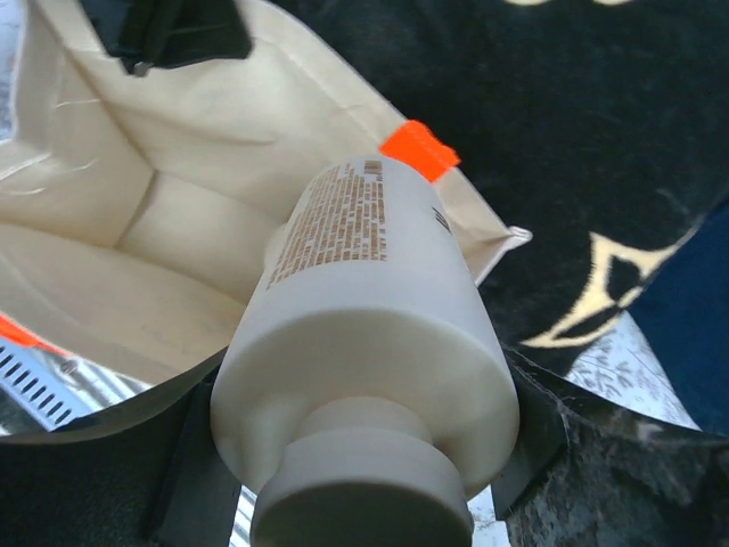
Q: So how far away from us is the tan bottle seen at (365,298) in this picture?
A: 8.4 cm
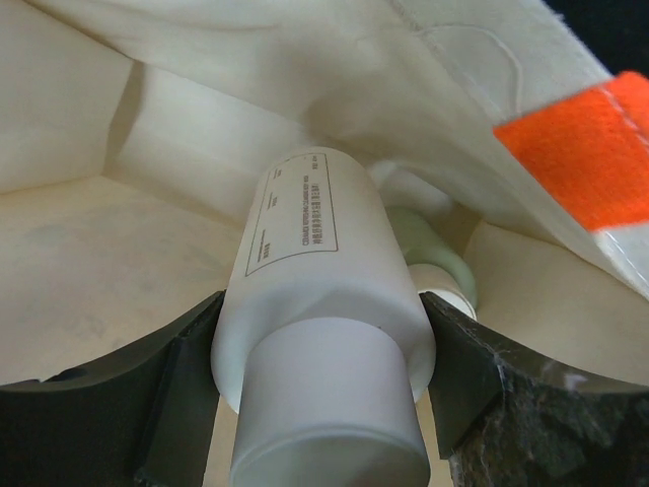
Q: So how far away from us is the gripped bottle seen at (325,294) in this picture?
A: 10.6 cm
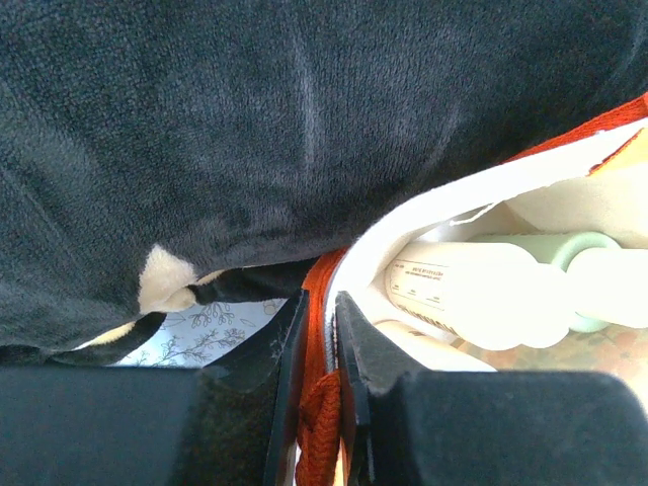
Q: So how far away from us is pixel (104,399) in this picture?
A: 3.2 cm
